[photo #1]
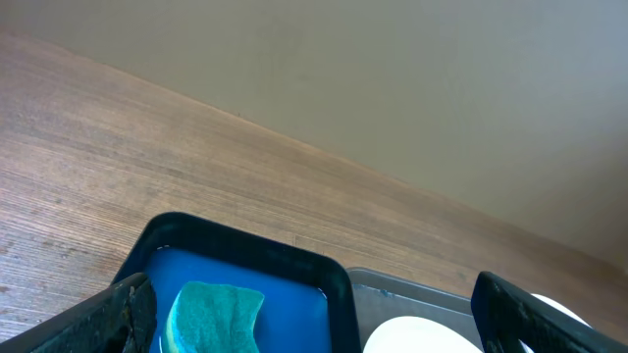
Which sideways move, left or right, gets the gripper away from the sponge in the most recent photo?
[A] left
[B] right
[B]

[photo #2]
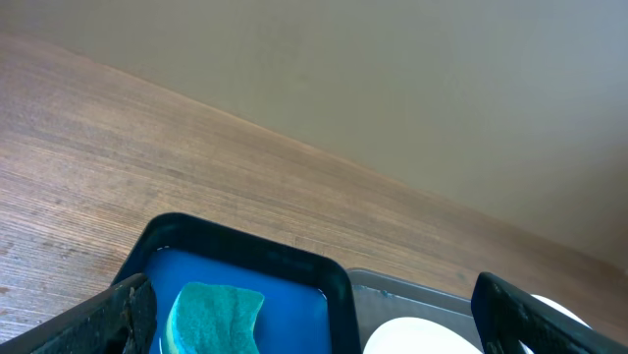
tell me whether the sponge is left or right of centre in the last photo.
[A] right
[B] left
[B]

